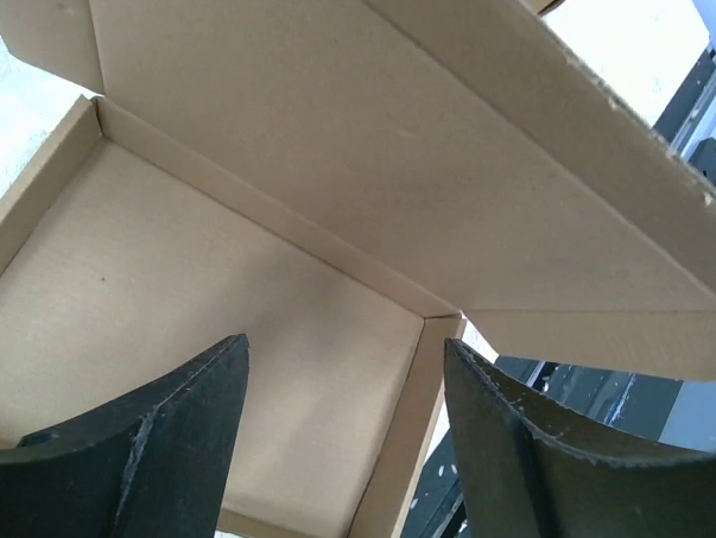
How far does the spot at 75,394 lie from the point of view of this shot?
19.1 centimetres.
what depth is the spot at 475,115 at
10.0 centimetres.
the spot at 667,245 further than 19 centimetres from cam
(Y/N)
N.
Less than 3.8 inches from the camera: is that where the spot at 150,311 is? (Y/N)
N.
